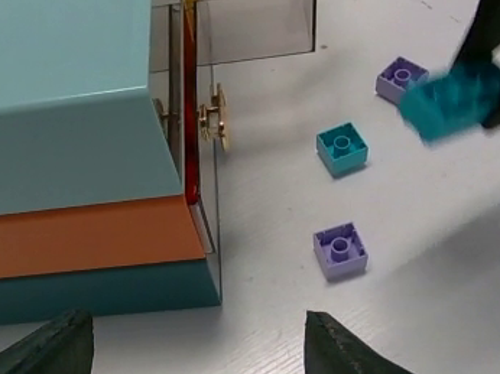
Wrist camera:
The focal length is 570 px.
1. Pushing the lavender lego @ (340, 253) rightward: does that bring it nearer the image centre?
no
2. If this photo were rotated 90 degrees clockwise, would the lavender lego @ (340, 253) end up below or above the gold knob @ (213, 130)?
below
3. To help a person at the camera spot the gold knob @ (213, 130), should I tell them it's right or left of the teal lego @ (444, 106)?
left
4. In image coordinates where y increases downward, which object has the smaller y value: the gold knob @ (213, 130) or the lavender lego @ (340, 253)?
the gold knob
